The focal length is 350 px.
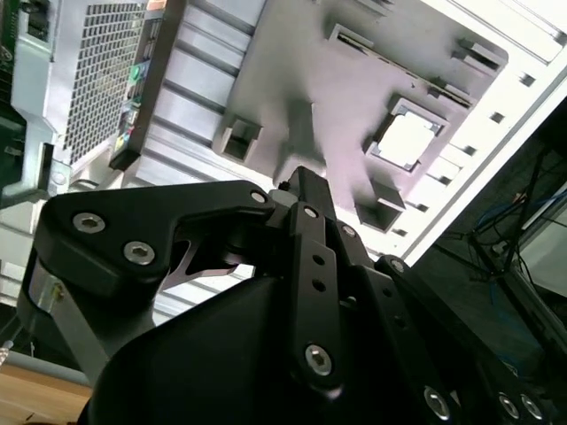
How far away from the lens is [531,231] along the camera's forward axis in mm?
1238

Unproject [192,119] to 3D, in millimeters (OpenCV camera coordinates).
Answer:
(-92, -92, 360)

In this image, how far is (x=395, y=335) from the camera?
81mm

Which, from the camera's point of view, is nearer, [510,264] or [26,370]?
[26,370]

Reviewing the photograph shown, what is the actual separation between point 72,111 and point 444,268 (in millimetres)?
1552

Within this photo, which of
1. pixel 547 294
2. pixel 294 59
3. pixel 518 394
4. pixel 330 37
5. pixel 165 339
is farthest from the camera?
pixel 547 294

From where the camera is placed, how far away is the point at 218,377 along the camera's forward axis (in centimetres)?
6.1

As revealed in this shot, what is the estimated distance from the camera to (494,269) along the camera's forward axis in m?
1.10

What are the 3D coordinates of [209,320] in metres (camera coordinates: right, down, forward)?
(-0.015, 0.022, 0.071)

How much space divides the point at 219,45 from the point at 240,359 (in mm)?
317

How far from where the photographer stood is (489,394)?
0.266 ft

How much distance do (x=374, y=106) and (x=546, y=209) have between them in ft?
3.44

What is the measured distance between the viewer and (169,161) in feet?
1.27

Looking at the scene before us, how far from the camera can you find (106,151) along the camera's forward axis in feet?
1.01

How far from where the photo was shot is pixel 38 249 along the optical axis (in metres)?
0.07

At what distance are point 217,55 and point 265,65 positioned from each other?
46 mm

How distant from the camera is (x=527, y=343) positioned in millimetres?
1736

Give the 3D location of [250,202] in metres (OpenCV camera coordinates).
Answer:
(-0.010, -0.002, 0.112)

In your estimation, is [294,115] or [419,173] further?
[419,173]

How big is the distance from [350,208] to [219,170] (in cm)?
15.4

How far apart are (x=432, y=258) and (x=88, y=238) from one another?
1.56 meters

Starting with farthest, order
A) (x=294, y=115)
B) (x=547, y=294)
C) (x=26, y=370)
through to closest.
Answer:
(x=547, y=294) > (x=26, y=370) > (x=294, y=115)

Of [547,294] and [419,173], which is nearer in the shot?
[419,173]
